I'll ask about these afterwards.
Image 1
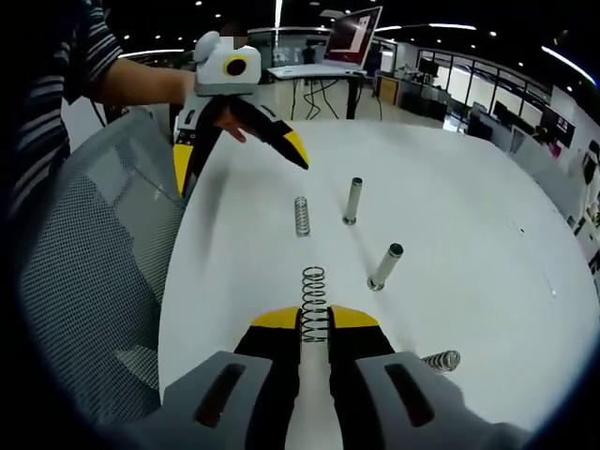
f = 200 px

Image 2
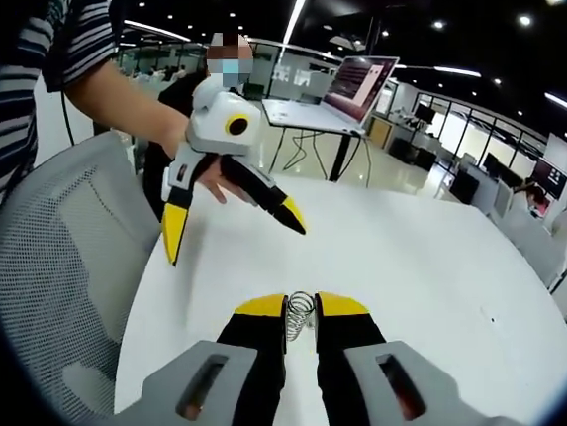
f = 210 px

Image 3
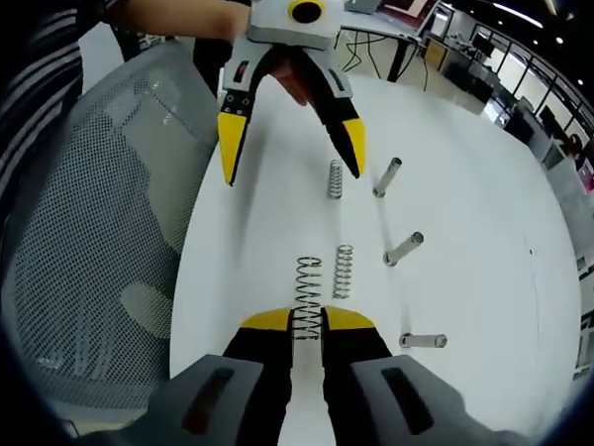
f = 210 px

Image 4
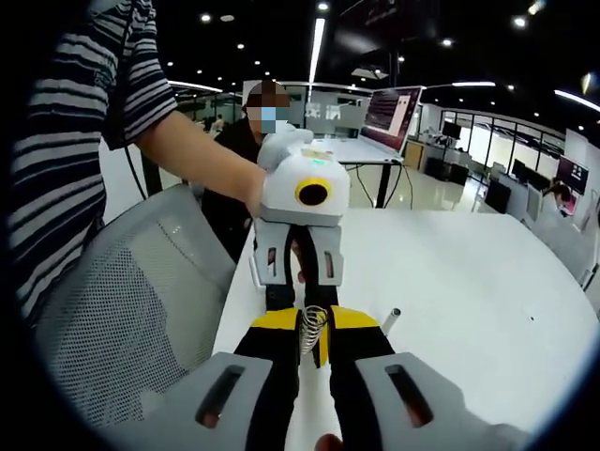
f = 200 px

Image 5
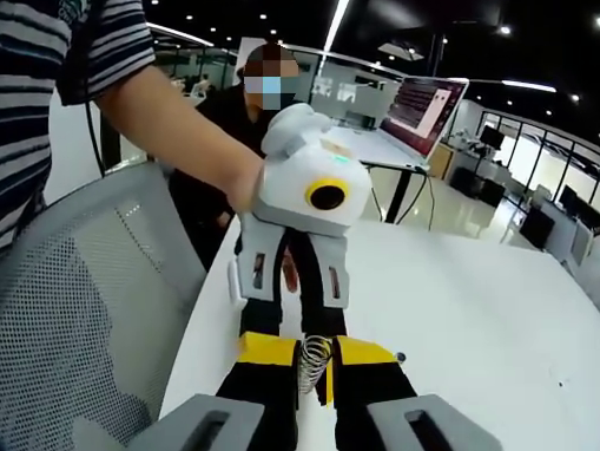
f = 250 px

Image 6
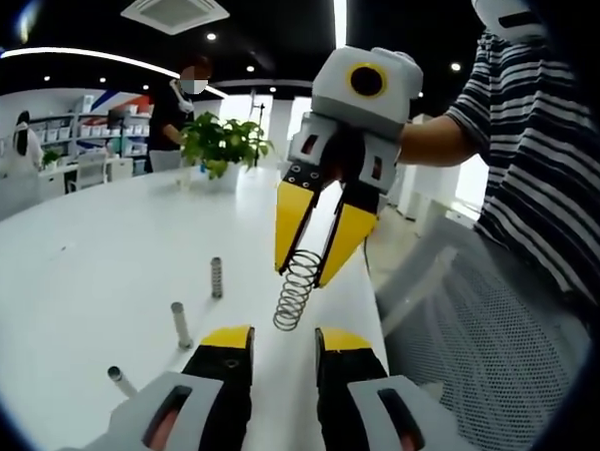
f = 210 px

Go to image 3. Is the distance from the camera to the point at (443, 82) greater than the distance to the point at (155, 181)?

Yes.

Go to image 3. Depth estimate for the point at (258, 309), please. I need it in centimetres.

17.3 centimeters.

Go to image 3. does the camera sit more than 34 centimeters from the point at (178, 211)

No.

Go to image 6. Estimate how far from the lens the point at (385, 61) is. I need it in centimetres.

10.6 centimeters.

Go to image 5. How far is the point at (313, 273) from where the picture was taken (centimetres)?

18.1 centimeters.

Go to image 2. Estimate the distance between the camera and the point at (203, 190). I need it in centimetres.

41.3 centimeters.

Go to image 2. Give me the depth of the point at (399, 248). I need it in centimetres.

37.1 centimeters.

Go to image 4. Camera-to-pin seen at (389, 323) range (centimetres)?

20.1 centimeters.

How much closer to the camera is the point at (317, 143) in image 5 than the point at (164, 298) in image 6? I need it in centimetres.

6.7 centimeters.

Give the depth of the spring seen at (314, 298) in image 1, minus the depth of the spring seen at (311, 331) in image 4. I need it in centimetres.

4.4 centimeters.

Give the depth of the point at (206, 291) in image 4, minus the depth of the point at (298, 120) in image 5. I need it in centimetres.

10.0 centimeters.

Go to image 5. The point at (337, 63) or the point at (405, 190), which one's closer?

The point at (405, 190).

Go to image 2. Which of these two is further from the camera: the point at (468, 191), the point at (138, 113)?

The point at (468, 191).

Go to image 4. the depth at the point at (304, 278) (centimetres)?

19.2 centimeters.

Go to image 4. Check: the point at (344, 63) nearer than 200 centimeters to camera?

No.

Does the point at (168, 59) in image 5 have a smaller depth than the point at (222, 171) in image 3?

No.

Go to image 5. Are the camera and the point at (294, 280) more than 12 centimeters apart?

Yes.

